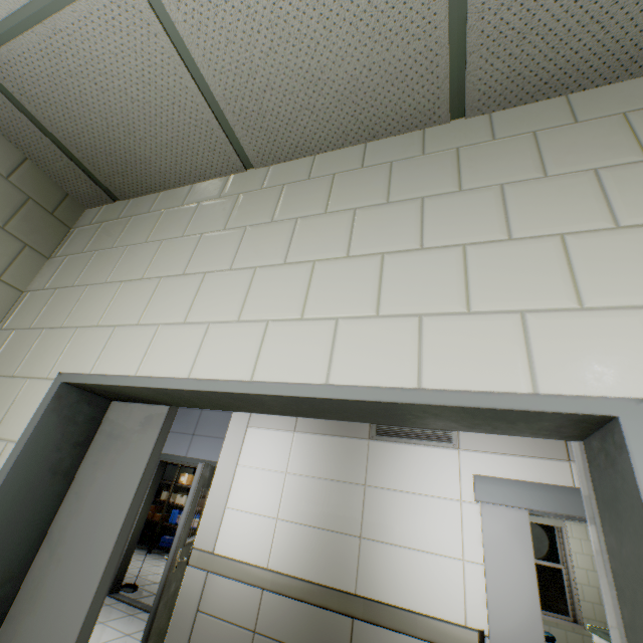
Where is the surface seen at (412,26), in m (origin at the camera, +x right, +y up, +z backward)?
(0.31, 1.00, -1.09)

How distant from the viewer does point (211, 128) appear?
1.53m

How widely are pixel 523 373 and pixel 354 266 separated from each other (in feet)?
1.93

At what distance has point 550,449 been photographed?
128 inches

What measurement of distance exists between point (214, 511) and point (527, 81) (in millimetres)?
4820

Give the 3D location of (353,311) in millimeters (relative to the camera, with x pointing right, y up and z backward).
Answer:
(99, 30, -1003)

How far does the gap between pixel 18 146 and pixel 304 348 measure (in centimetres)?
213

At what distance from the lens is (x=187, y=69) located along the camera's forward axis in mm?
1326

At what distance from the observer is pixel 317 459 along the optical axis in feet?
13.0

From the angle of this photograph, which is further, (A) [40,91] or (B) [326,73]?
(A) [40,91]

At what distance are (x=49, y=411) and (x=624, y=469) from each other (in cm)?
175

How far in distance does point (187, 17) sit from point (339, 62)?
1.88ft

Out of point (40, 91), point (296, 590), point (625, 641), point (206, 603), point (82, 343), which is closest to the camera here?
point (625, 641)

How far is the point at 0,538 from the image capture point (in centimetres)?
110

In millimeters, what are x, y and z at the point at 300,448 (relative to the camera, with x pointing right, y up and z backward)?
(-264, -1628, -4117)

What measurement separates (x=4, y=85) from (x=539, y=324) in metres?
2.43

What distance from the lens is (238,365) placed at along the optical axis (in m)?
1.04

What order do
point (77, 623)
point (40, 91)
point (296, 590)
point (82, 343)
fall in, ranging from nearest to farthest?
point (77, 623), point (82, 343), point (40, 91), point (296, 590)

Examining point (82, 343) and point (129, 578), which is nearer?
point (82, 343)

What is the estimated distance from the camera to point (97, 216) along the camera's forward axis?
205cm

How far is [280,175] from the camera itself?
1.57 m

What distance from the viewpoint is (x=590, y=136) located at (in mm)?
1050

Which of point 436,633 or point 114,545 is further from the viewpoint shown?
point 436,633
